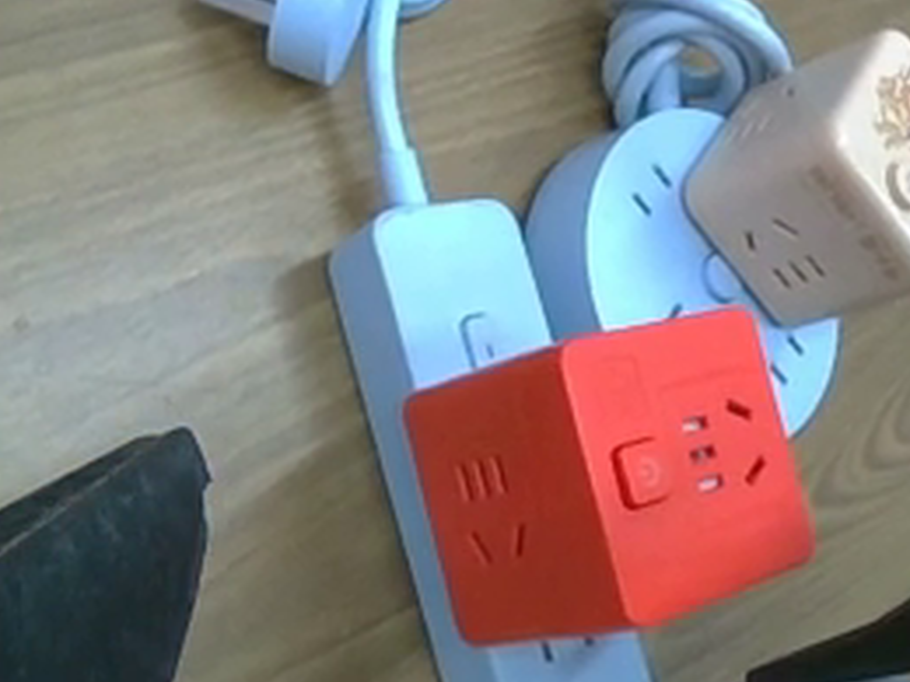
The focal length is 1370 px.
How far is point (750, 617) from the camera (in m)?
0.40
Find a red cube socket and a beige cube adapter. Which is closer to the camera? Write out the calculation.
Red cube socket: at (607, 480), depth ≈ 26.8 cm
Beige cube adapter: at (841, 187), depth ≈ 34.9 cm
Depths: 26.8 < 34.9
Closer: red cube socket
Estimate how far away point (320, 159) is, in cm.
34.9
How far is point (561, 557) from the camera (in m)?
0.28
